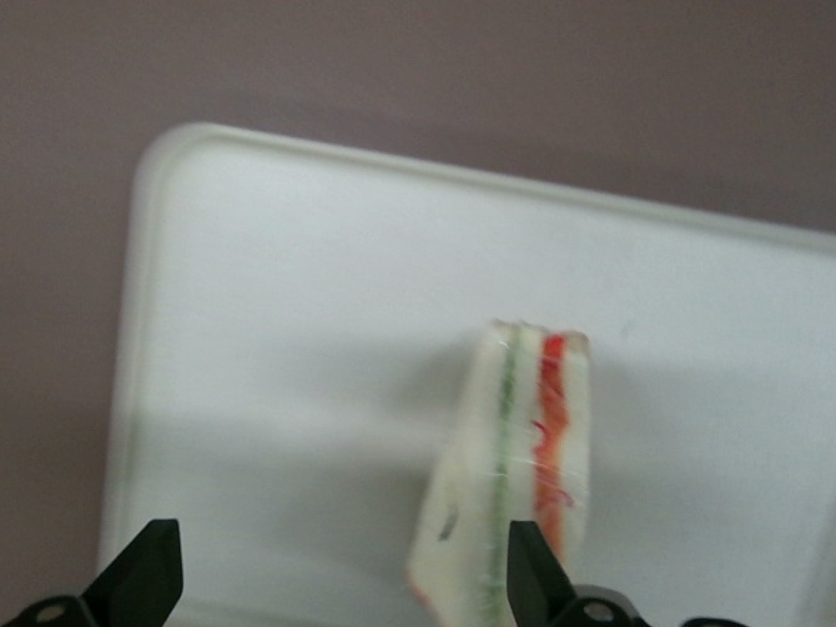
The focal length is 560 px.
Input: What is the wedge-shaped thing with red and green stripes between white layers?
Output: It looks like a wrapped triangular sandwich.
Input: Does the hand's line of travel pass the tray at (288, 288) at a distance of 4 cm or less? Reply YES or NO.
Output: NO
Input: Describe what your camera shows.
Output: A white tray with rounded corners sits on a brownish surface with a wrapped sandwich wedge in it, and two black gripper fingers show at the bottom edge.
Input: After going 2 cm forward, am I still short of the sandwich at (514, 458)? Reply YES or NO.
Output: YES
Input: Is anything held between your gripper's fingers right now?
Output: No, nothing appears to be gripped.
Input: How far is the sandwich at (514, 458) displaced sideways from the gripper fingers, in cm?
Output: Right by 5.9 cm
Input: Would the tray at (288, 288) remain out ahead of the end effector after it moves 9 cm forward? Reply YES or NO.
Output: YES
